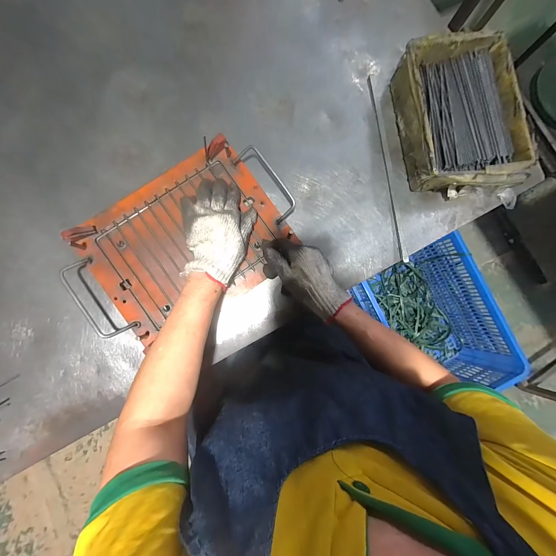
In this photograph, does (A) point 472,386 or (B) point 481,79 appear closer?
(A) point 472,386

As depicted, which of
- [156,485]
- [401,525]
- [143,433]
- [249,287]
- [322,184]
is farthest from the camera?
[322,184]

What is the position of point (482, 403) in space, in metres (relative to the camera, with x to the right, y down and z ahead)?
(0.223, 0.136, 0.276)

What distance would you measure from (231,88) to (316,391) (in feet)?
1.74

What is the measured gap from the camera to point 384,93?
484 millimetres

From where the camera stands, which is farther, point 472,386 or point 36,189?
point 36,189

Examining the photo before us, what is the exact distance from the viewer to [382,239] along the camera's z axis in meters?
0.46

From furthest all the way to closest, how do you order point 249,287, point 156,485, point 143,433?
1. point 249,287
2. point 143,433
3. point 156,485

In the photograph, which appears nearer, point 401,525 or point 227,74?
point 401,525

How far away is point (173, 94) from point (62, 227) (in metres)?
0.30

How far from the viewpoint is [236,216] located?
38.4 cm

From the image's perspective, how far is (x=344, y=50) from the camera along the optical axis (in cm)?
49.6

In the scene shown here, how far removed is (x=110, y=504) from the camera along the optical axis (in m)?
0.20

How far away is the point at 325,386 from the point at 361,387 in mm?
39

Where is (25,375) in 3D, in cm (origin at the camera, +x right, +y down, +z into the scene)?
(-40.5, 15.7, 40.7)

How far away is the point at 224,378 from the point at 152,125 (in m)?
0.48

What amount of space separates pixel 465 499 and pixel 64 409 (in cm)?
52.2

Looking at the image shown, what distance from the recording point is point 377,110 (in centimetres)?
48.0

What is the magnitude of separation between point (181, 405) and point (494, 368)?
1.22 metres

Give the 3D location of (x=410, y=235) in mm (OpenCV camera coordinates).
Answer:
(242, -77, 465)

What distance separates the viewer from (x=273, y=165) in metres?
0.46

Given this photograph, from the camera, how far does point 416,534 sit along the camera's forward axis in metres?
0.16

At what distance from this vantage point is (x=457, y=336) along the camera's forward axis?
3.661ft
